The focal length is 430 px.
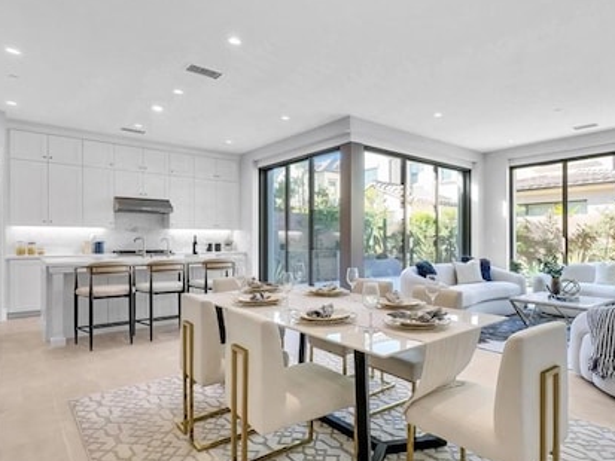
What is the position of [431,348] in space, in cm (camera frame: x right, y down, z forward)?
(53, 51, 178)

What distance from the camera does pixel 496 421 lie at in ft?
4.95

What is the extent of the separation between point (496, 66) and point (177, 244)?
21.1 feet

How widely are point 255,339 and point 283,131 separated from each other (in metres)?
5.57

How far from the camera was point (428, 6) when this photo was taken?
319cm

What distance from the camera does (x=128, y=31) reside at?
3.86m

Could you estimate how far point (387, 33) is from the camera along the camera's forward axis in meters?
3.65

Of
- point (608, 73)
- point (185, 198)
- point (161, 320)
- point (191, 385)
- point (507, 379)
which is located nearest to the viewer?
point (507, 379)

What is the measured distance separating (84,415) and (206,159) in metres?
6.15

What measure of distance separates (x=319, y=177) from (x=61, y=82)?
3656 mm

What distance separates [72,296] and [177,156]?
3755 millimetres

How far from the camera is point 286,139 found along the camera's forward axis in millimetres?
7499

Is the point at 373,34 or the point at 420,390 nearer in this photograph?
the point at 420,390

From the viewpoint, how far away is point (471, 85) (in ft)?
15.6

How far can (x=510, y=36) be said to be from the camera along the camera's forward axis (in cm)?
355

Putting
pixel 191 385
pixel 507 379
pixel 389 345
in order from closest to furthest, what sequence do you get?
1. pixel 507 379
2. pixel 389 345
3. pixel 191 385

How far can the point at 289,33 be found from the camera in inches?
147

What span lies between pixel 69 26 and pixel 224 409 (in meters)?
3.28

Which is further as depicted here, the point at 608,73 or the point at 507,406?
the point at 608,73

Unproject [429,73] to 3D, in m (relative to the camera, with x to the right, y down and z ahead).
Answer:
(1.31, -1.66, 4.46)

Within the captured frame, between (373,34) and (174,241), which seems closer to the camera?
(373,34)

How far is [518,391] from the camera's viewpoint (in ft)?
4.68

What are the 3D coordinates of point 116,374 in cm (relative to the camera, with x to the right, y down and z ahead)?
(-164, 126, 399)
